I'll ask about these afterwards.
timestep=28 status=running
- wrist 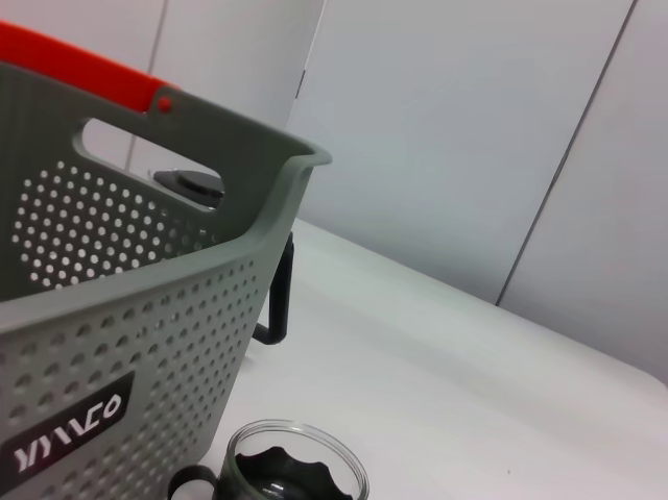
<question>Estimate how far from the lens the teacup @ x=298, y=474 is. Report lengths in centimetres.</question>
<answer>Approximately 35.3 centimetres</answer>
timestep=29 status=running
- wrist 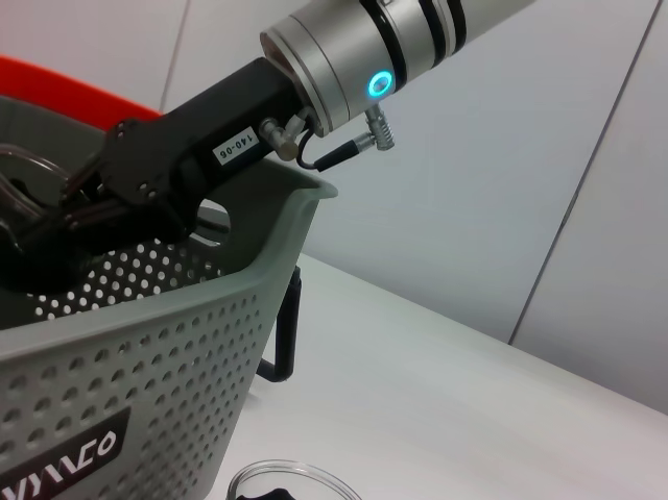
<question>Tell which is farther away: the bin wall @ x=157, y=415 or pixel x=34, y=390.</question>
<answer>The bin wall @ x=157, y=415</answer>
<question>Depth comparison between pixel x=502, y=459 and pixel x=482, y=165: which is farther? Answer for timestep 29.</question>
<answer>Pixel x=482, y=165</answer>
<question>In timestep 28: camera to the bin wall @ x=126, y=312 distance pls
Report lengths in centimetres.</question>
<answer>Approximately 20.9 centimetres</answer>
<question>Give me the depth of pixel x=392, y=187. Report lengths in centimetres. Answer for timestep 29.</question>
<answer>Approximately 94.0 centimetres</answer>
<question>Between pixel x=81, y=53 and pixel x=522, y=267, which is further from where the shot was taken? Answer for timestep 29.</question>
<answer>Pixel x=522, y=267</answer>
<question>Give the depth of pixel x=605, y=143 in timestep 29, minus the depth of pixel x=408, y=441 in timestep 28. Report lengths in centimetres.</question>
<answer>36.4 centimetres</answer>
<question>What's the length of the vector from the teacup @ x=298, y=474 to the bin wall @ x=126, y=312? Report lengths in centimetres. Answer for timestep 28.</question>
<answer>Approximately 18.3 centimetres</answer>
